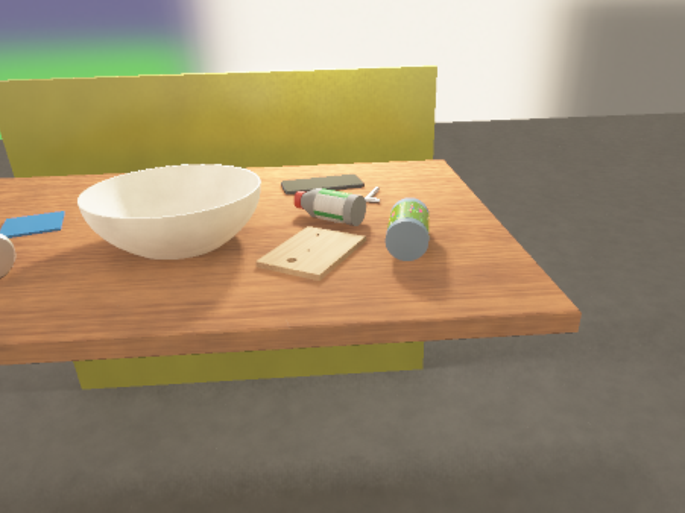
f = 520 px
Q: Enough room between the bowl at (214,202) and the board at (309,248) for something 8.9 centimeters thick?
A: No.
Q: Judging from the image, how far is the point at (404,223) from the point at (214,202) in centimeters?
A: About 35.9 centimeters.
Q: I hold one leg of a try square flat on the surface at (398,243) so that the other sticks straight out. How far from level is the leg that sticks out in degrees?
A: About 0°.
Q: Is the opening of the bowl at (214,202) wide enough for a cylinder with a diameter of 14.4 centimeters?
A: Yes.
